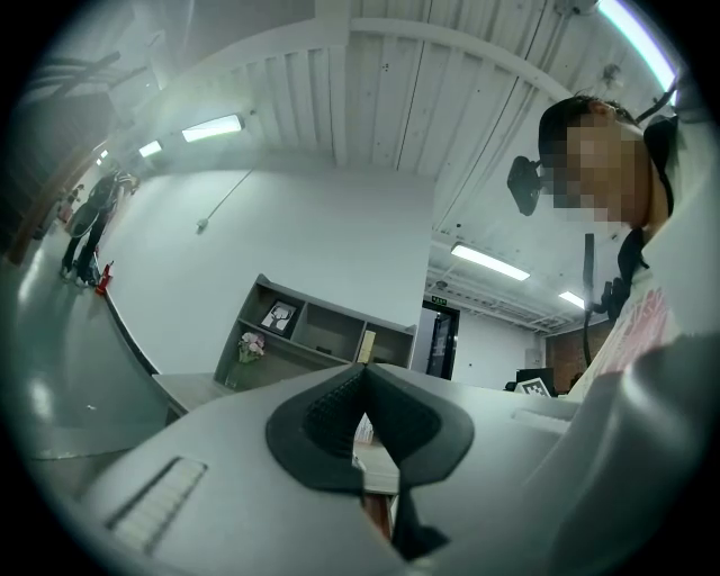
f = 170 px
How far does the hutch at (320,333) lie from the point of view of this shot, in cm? about 89.3 cm
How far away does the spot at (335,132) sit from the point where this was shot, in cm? about 122.1 cm
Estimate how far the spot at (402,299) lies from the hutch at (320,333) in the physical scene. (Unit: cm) about 52.2 cm
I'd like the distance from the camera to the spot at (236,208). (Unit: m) about 1.275 m
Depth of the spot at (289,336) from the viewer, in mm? about 824 mm
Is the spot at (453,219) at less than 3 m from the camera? yes
